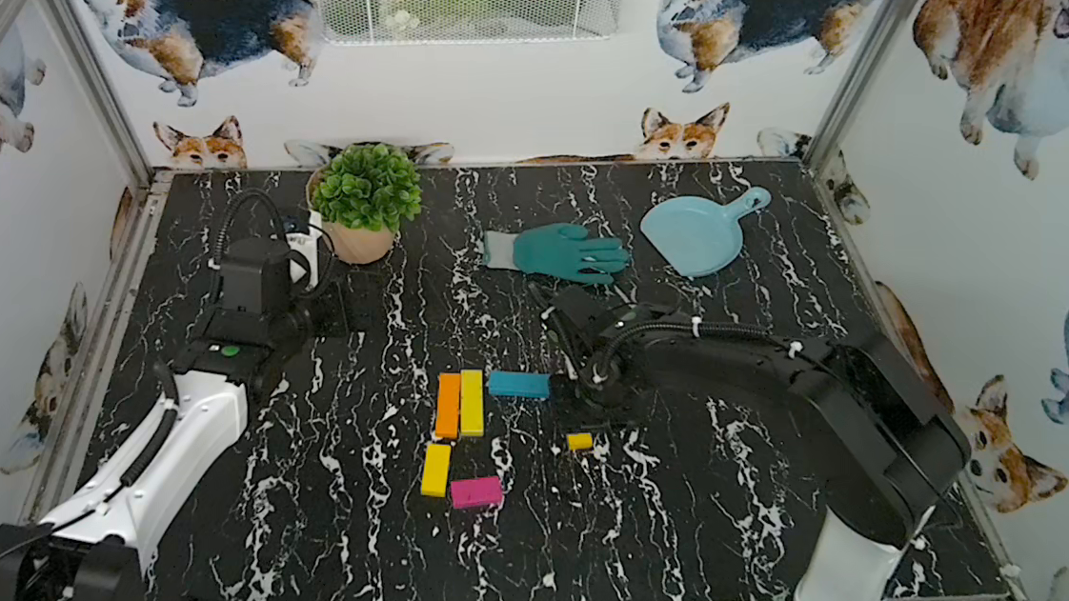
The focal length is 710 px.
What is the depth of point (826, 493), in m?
0.519
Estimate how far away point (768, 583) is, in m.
0.817
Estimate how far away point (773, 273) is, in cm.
110.2
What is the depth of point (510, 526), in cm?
85.8
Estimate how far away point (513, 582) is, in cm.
81.7
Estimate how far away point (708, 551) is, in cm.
83.6
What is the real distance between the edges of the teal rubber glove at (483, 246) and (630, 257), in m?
0.229
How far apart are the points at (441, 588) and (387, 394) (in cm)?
25.3
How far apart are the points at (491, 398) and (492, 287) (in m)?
0.188
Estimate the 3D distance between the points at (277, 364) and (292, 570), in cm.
32.5
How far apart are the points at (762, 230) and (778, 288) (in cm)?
11.4
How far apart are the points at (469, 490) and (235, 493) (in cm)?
29.0
